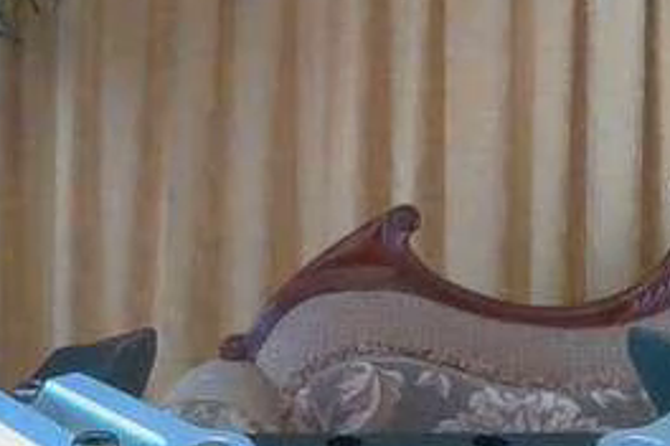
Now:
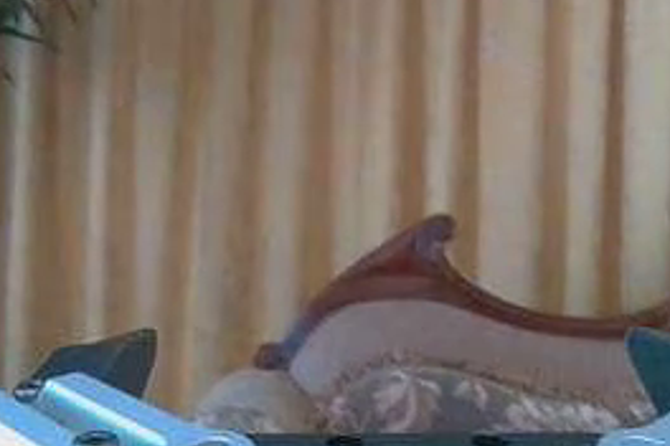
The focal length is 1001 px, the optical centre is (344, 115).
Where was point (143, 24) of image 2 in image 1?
[108, 16]
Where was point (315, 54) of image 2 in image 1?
[281, 46]
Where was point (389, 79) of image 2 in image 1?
[355, 71]
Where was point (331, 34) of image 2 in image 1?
[296, 25]
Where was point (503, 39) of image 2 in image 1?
[468, 30]
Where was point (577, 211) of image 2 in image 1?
[542, 200]
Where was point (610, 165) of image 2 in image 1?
[574, 155]
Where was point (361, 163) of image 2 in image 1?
[328, 154]
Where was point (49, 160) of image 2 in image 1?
[14, 154]
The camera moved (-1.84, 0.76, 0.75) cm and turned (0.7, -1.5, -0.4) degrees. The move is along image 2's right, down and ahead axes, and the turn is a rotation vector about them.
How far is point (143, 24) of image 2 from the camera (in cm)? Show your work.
Match in image 1: (108, 16)
Lens distortion: small
Without the rotation = (108, 16) rotated by (-0.7, 1.5, 0.4) degrees = (136, 27)
Disparity in x = 136 − 143 = -7 px, too small to triangulate
Depth by eye ≈ 250.1 cm
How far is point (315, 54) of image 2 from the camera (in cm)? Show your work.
Match in image 1: (281, 46)
Lens distortion: small
Without the rotation = (281, 46) rotated by (-0.7, 1.5, 0.4) degrees = (308, 58)
Disparity in x = 308 − 315 = -7 px, too small to triangulate
Depth by eye ≈ 246.7 cm
